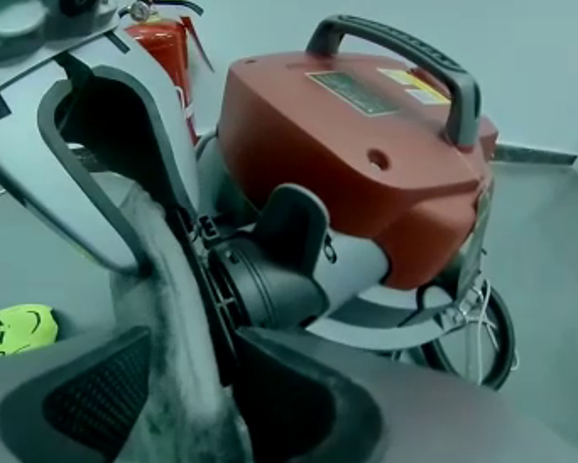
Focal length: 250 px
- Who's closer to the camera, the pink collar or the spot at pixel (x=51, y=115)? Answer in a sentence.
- I can't tell, because I don't see any pink collar.
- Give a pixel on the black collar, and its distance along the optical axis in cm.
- (x=284, y=247), 13 centimeters
